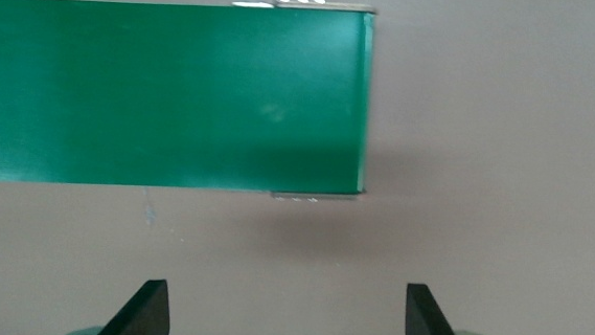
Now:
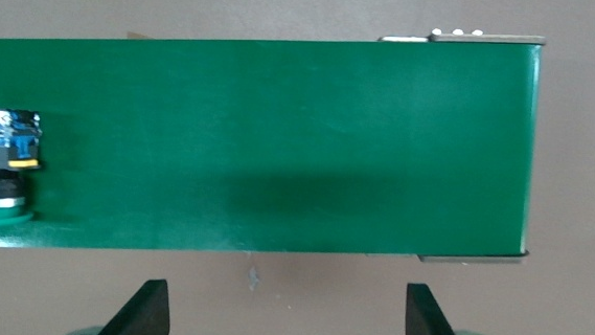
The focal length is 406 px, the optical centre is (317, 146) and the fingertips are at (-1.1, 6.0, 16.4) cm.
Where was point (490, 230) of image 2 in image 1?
[331, 172]
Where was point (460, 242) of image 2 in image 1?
[304, 181]
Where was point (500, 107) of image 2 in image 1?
[336, 65]
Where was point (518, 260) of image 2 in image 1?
[355, 197]
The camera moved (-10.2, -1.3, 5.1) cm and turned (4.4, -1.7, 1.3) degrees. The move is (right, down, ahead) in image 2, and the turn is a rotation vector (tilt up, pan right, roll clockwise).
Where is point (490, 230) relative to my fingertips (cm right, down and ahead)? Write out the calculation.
In image 1: (331, 172)
Lens distortion: small
Without the rotation = (331, 172) rotated by (-4.4, 1.7, -1.3) degrees = (344, 203)
Disparity in x = 344 - 490 = -146 px
Pixels from centre = 344 - 317 = 27 px
Depth = (focal length * move right - pixels from centre * move ahead) / disparity = (406 * (-10.2) - 27 * 5.1) / (-146) = (-4141.2 - 137.7) / (-146) = -4278.9 / (-146) = 29.3 cm
Right of the camera = (x - centre x) * depth / focal length = (490 - 317) * 29.3 / 406 = 12.5 cm
Down from the camera = (y - centre y) * depth / focal length = (230 - 146) * 29.3 / 406 = 6.1 cm
From the fingertips = (right, down, depth) - fingertips = (12.5, 6.1, 29.3) - (-1.1, 6.0, 16.4) = (13.6, 0.1, 12.9) cm
Would closing now pinch that exact spot? no
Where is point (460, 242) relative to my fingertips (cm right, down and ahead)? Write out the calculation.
In image 1: (304, 181)
Lens distortion: small
Without the rotation = (304, 181) rotated by (-4.4, 1.7, -1.3) degrees = (317, 213)
Disparity in x = 317 - 460 = -143 px
Pixels from centre = 317 - 317 = 0 px
Depth = (focal length * move right - pixels from centre * move ahead) / disparity = (406 * (-10.2) - 0 * 5.1) / (-143) = (-4141.2 - 0) / (-143) = -4141.2 / (-143) = 29.0 cm
Right of the camera = (x - centre x) * depth / focal length = (460 - 317) * 29.0 / 406 = 10.2 cm
Down from the camera = (y - centre y) * depth / focal length = (242 - 146) * 29.0 / 406 = 6.9 cm
From the fingertips = (right, down, depth) - fingertips = (10.2, 6.9, 29.0) - (-1.1, 6.0, 16.4) = (11.3, 0.9, 12.6) cm
Would closing now pinch that exact spot? no
